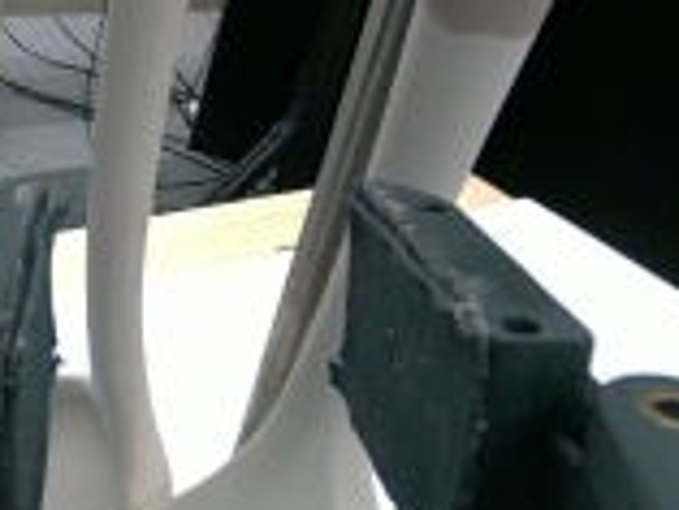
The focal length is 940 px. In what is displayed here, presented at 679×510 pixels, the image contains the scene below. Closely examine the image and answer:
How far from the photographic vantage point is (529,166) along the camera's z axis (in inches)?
59.32

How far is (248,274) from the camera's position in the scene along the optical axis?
57.0cm

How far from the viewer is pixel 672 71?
4.404 ft

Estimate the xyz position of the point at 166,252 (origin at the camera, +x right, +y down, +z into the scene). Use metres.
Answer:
(-0.111, -0.001, 0.594)

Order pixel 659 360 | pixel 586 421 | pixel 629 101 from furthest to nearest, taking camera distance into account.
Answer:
pixel 629 101
pixel 659 360
pixel 586 421

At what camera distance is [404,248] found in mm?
95

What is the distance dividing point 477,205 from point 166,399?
0.362 m

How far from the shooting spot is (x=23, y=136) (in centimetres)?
192.4

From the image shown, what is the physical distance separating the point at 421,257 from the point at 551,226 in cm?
66.8

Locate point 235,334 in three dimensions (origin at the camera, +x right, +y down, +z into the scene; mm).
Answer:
(-58, 44, 517)

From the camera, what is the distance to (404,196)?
106mm

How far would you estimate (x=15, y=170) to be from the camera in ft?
5.918

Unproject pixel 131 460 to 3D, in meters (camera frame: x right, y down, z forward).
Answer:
(-0.041, 0.041, 0.186)

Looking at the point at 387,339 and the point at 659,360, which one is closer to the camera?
the point at 387,339

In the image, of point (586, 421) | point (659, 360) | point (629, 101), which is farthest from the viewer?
point (629, 101)

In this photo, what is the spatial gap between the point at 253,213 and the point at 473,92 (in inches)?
21.70

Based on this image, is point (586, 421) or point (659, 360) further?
point (659, 360)

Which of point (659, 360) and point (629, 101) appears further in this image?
point (629, 101)

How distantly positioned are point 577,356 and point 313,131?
1581 mm

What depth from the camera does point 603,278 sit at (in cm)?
69.4

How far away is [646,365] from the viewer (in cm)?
61.2

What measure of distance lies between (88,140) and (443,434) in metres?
1.999

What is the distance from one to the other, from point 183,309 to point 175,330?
22 mm
